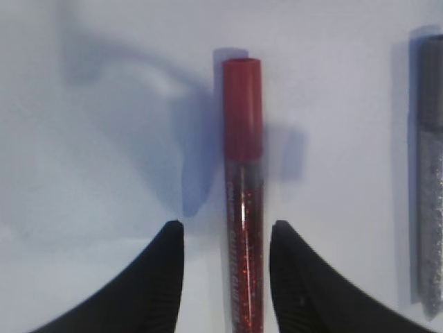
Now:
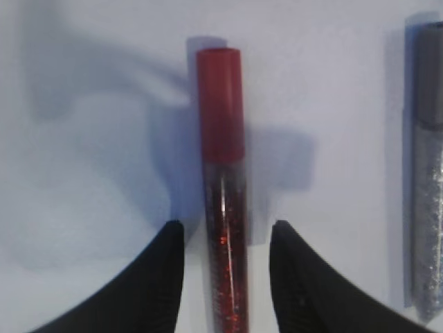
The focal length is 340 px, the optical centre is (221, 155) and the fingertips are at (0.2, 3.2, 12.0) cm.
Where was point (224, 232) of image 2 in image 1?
[242, 224]
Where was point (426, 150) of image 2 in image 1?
[429, 151]
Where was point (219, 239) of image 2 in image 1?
[238, 230]
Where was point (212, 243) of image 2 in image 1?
[231, 233]
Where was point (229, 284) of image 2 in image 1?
[246, 271]
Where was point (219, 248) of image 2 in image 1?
[238, 237]
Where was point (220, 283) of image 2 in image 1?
[238, 270]
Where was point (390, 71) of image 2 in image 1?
[396, 79]
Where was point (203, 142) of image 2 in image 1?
[226, 141]
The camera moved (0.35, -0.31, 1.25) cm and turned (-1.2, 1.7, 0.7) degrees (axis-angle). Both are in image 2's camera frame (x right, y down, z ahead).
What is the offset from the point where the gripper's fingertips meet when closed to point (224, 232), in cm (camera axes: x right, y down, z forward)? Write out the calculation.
In image 1: (242, 224)
Lens distortion: small
Corrected for the turn = (242, 224) rotated by (1.2, -1.7, -0.7) degrees = (233, 216)
Parallax in y = 216 - 232 = -16 px
Pixels from centre = 216 - 155 = 61 px
Depth = (focal length * move down - pixels from centre * move ahead) / parallax = (340 * (-0.31) - 61 * 1.25) / (-16) = (-105.4 - 76.25) / (-16) = -181.65 / (-16) = 11.4 cm
Right of the camera = (x - centre x) * depth / focal length = (224 - 221) * 11.4 / 340 = 0.1 cm
Down from the camera = (y - centre y) * depth / focal length = (232 - 155) * 11.4 / 340 = 2.6 cm
Offset = (right, down, depth) - fingertips = (0.1, 2.6, 11.4) - (0.2, 3.2, 12.0) = (-0.1, -0.6, -0.6) cm
Between the fingers? yes
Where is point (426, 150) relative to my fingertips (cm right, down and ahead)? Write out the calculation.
In image 1: (429, 151)
Lens distortion: small
Corrected for the turn = (429, 151) rotated by (1.2, -1.7, -0.7) degrees = (415, 142)
Parallax in x = 415 - 426 = -11 px
Pixels from centre = 415 - 221 = 194 px
Depth = (focal length * move right - pixels from centre * move ahead) / parallax = (340 * 0.35 - 194 * 1.25) / (-11) = (119 - 242.5) / (-11) = -123.5 / (-11) = 11.2 cm
Right of the camera = (x - centre x) * depth / focal length = (426 - 221) * 11.2 / 340 = 6.8 cm
Down from the camera = (y - centre y) * depth / focal length = (150 - 155) * 11.2 / 340 = -0.2 cm
Offset = (right, down, depth) - fingertips = (6.8, -0.2, 11.2) - (0.2, 3.2, 12.0) = (6.6, -3.4, -0.8) cm
Between the fingers? no
